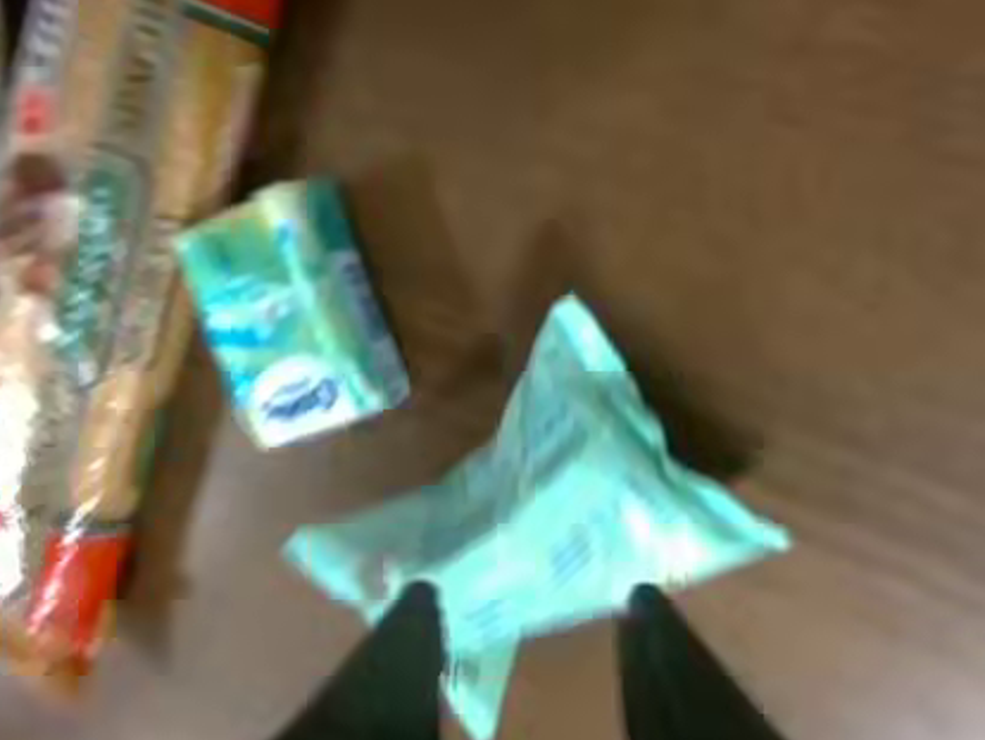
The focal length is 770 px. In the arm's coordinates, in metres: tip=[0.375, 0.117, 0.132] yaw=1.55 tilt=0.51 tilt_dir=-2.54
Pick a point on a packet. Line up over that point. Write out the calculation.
Packet: at (548, 498)
Where the gripper would land: (659, 471)
Error right in the image ≈ -0.026 m
Error up in the image ≈ -0.007 m
Image right, in the arm's axes = (cos(yaw), sin(yaw)) = (cos(1.55), sin(1.55)) = (0.021, 1.000)
Image up, in the arm's axes = (-sin(yaw), cos(yaw)) = (-1.000, 0.021)
Move = error right · image right + error up · image up = -0.026 · (0.021, 1.000) + (-0.007) · (-1.000, 0.021) = (0.006, -0.026) m
Goal = tip + move = (0.375, 0.117) + (0.006, -0.026) = (0.381, 0.091) m
Length of the move = √(0.006² + (-0.026)²) = 0.027 m
Lined up already (within 0.02 m)? 0.027 ≥ 0.02, so no
